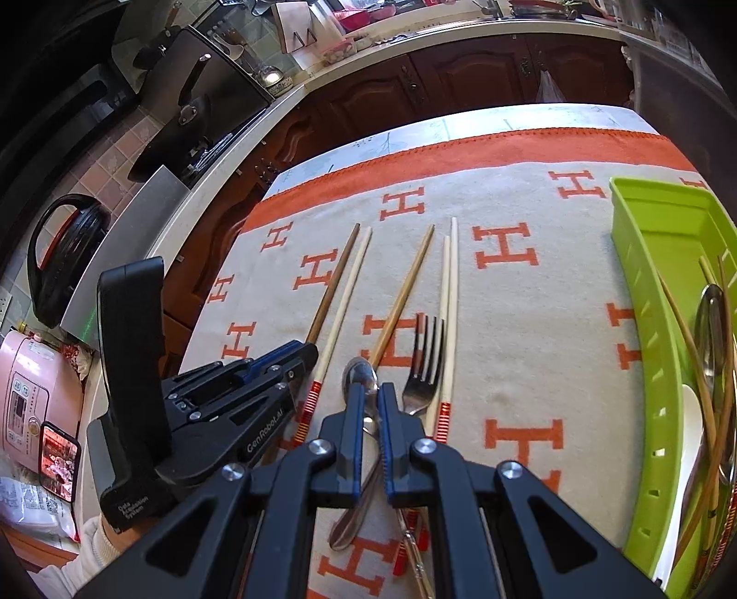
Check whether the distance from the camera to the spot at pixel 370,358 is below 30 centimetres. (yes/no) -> Yes
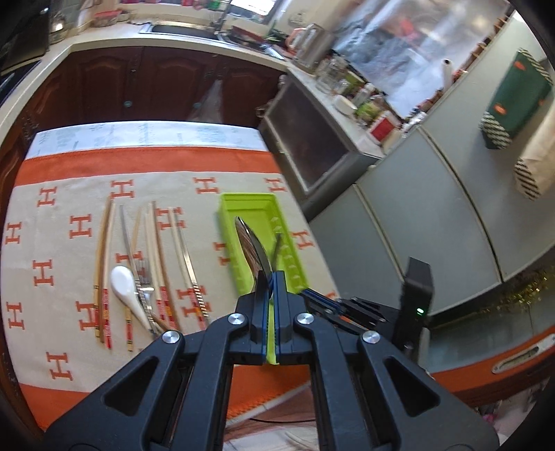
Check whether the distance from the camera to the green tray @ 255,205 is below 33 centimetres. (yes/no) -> No
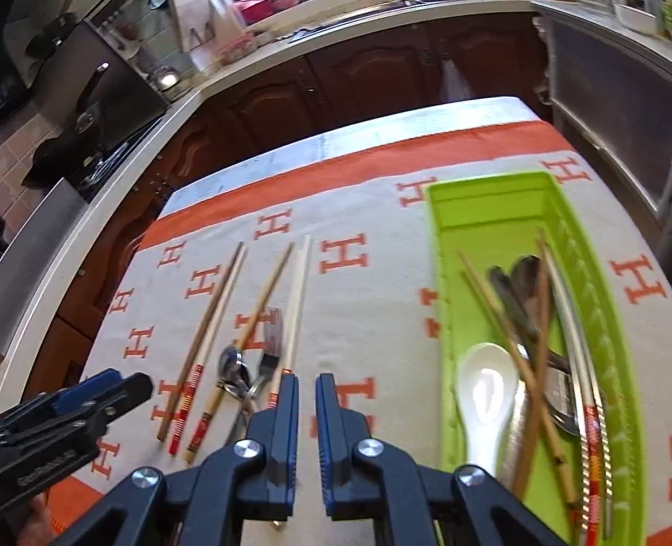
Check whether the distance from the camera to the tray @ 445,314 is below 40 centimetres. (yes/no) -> Yes
